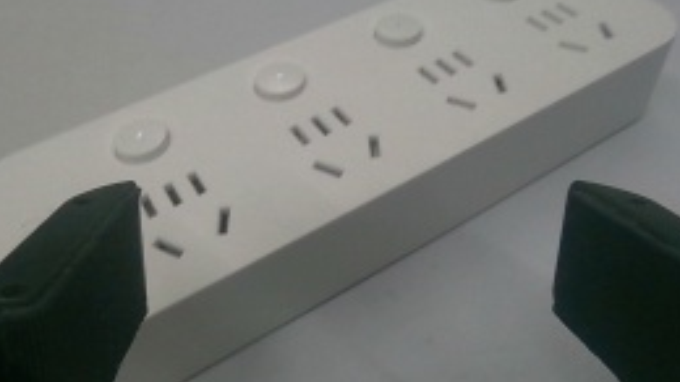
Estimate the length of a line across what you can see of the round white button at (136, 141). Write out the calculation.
Actual size ≈ 1.4 cm
Edge pixels: (113, 141), (168, 141)
Size in pixels = 168 − 113 = 55 px
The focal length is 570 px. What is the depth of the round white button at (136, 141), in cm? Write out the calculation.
Depth = focal length × actual size ÷ size in pixels = 570 × 1.4 ÷ 55 = 14.5 cm
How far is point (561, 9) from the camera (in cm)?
17.1
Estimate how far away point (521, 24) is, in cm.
16.7
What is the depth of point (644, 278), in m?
0.077
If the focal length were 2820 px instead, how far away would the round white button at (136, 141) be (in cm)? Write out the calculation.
Depth = focal length × actual size ÷ size in pixels = 2820 × 1.4 ÷ 55 = 71.8 cm
